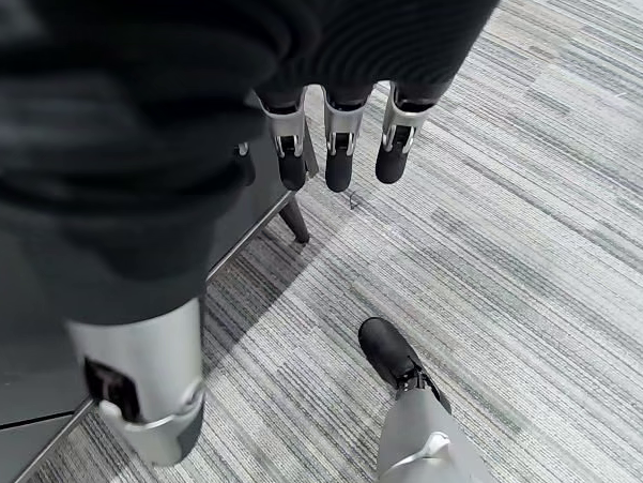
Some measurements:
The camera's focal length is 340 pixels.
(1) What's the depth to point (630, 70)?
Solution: It's 0.687 m away.
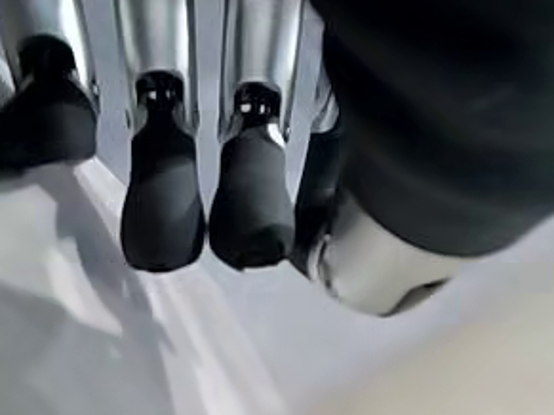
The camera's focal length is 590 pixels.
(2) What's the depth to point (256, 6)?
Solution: It's 0.120 m away.
